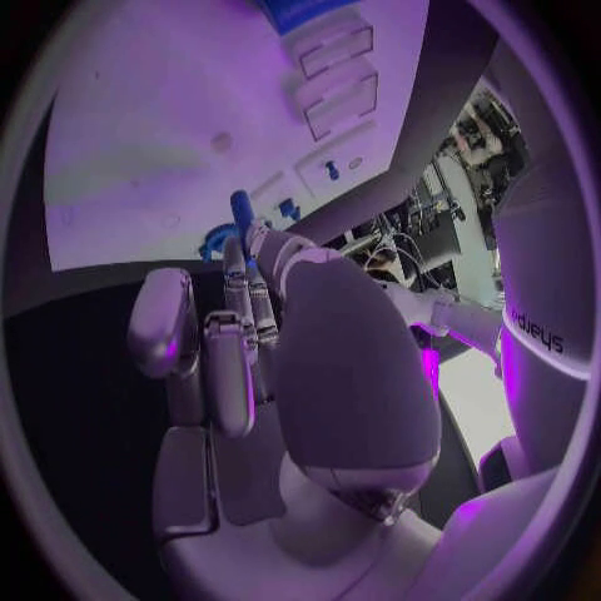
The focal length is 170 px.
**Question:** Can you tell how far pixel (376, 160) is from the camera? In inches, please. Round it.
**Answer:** 9 in

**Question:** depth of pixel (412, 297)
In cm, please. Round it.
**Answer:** 41 cm

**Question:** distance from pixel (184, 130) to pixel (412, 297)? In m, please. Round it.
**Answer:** 0.53 m

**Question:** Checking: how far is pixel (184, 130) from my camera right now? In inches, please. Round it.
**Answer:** 3 in

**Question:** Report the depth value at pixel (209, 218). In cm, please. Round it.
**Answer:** 20 cm

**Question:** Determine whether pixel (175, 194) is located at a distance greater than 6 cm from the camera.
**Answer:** yes

